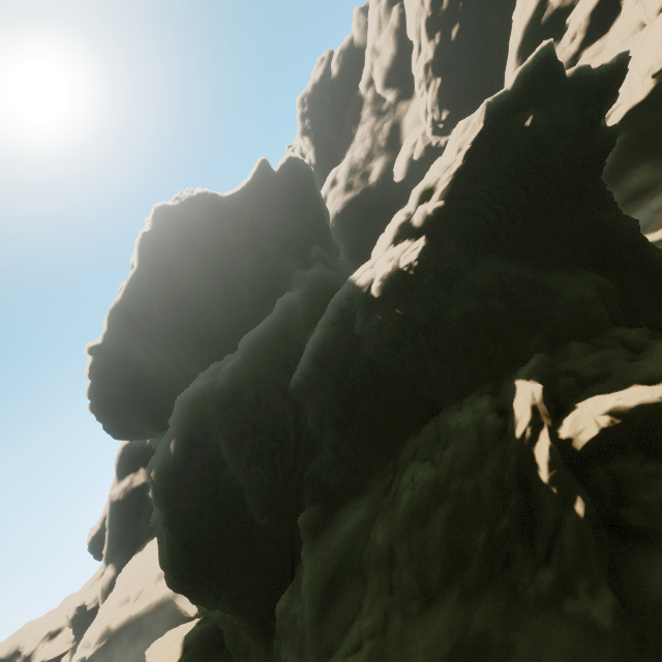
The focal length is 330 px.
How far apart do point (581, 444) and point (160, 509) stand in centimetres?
2667

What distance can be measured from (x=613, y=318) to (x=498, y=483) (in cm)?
1017

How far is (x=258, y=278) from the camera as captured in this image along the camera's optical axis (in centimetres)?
4419

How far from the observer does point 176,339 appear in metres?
39.2

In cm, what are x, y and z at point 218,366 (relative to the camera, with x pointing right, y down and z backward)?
(-1010, 321, -2978)

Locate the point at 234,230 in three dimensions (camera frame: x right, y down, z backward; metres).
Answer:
(-13.02, -13.58, -44.56)

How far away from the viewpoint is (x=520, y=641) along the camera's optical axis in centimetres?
1105

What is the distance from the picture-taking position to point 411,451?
63.4 feet

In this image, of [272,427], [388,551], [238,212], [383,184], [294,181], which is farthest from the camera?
[383,184]

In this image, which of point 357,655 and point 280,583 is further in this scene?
point 280,583

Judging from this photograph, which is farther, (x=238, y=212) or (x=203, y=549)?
(x=238, y=212)

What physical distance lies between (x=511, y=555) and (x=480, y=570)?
1329mm

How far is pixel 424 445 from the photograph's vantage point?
18422mm

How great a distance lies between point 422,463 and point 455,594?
560 centimetres

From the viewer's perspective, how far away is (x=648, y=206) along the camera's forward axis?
32281 millimetres

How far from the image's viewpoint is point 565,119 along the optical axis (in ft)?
58.5

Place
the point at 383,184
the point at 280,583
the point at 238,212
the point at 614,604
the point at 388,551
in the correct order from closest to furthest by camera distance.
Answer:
the point at 614,604 → the point at 388,551 → the point at 280,583 → the point at 238,212 → the point at 383,184

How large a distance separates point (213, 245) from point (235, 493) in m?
29.0

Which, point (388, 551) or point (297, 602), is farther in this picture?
point (297, 602)

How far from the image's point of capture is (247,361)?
2727cm

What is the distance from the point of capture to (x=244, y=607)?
25.0m

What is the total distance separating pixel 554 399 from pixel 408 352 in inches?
332

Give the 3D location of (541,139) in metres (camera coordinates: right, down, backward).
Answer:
(11.60, -10.57, -18.23)
